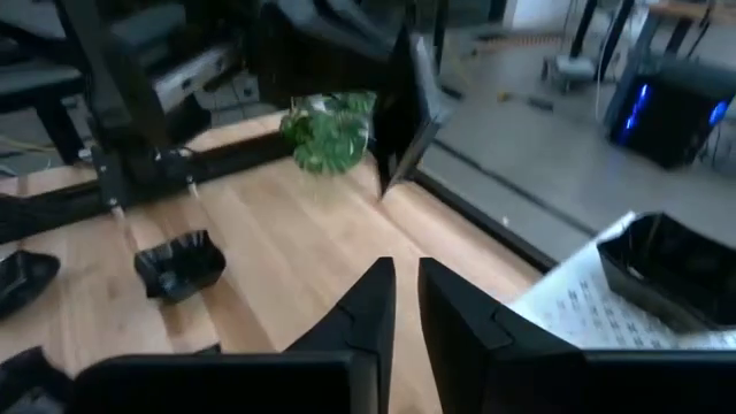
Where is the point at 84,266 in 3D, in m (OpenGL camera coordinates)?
(-0.368, -0.076, -0.467)

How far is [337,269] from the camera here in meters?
0.478

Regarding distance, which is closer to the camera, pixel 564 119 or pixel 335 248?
pixel 335 248

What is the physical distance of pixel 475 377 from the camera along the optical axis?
6.3 cm

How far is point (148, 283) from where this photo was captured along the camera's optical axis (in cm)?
41.0

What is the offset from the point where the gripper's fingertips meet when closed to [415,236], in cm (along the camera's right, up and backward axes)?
(4.7, -2.4, -42.3)

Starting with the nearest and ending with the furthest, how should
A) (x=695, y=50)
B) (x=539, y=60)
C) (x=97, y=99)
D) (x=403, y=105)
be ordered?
(x=403, y=105), (x=97, y=99), (x=695, y=50), (x=539, y=60)

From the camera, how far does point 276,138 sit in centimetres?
71.1

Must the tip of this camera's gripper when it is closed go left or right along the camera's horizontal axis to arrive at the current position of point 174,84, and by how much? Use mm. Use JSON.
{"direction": "left", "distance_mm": 94}

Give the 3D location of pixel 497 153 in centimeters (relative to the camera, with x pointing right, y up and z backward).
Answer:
(79.7, 34.6, -244.1)

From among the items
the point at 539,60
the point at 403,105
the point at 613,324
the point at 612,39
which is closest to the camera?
the point at 403,105

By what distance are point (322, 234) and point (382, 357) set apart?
473 mm

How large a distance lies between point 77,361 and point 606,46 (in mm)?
3767

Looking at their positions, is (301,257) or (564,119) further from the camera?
(564,119)

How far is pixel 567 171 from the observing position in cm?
230.1

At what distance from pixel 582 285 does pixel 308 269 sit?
310 millimetres

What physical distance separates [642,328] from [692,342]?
30mm

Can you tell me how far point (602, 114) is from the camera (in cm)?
296.4

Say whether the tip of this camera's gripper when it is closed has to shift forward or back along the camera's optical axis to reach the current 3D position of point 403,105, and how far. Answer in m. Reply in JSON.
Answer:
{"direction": "forward", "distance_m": 0.069}

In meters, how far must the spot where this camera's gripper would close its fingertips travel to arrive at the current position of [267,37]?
0.129

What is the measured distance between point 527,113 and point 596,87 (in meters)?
0.824

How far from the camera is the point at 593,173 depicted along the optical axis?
2298 mm

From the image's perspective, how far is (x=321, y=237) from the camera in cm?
52.4

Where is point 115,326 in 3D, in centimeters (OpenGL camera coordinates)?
(-28.2, -13.0, -40.1)

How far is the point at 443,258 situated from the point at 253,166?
0.377 m

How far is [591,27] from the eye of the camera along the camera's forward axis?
3.424 metres

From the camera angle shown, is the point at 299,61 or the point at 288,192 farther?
the point at 288,192
